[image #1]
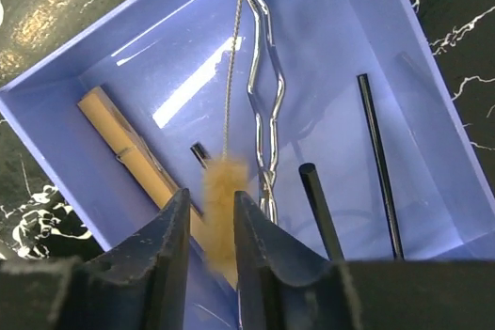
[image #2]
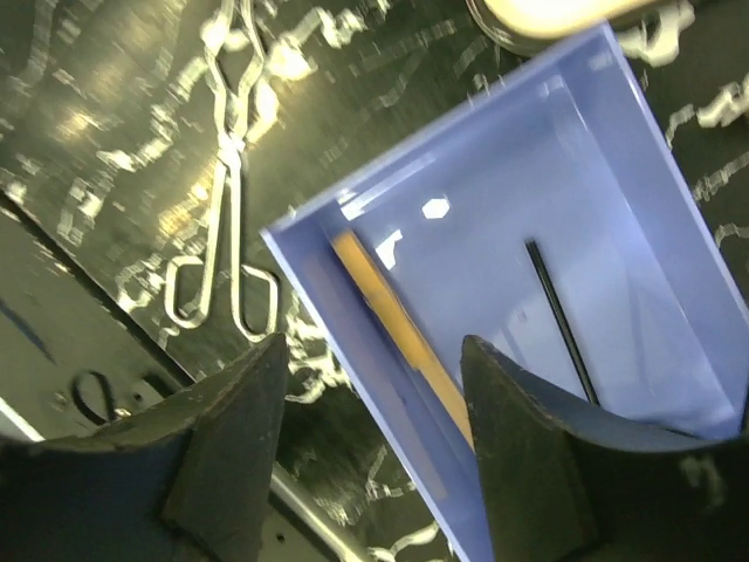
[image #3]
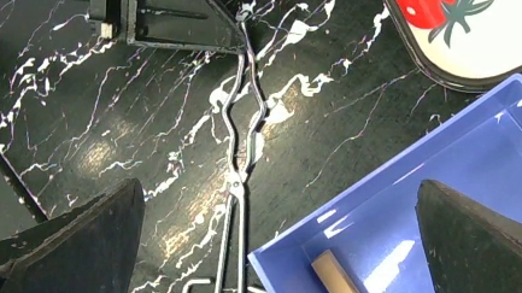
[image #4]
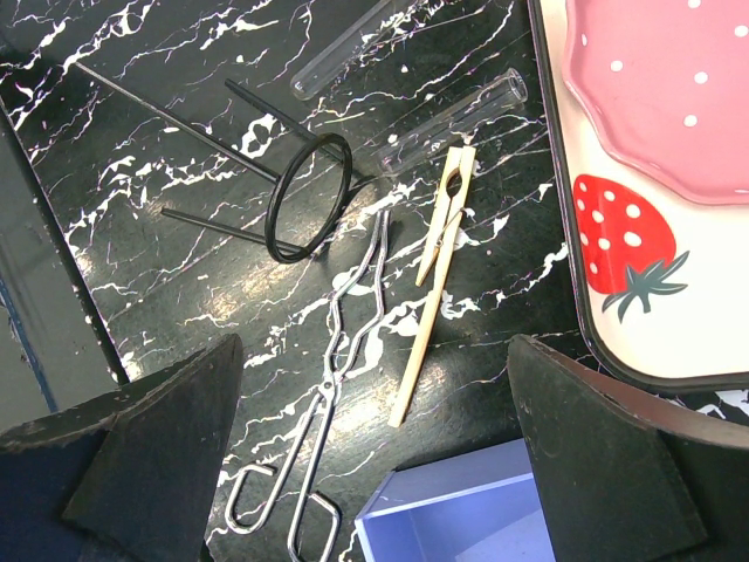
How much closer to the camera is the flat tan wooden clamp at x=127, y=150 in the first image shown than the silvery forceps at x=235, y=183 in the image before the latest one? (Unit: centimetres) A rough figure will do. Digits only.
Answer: 13
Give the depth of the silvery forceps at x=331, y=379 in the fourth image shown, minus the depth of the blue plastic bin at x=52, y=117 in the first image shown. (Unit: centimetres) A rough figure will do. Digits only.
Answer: 12
